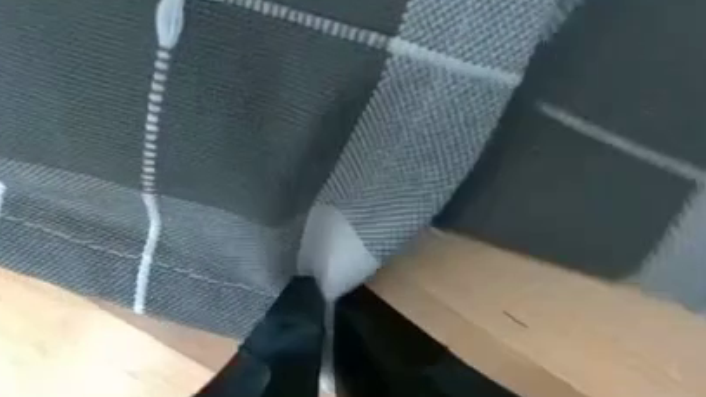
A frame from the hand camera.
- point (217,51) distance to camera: 8.6 centimeters
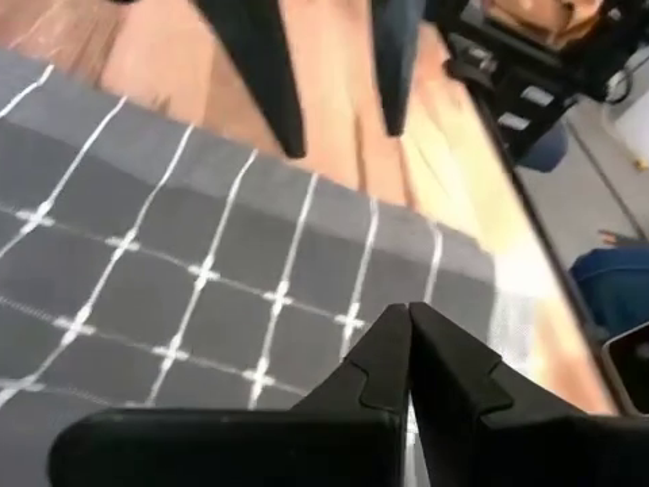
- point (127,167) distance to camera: 19.9 centimeters
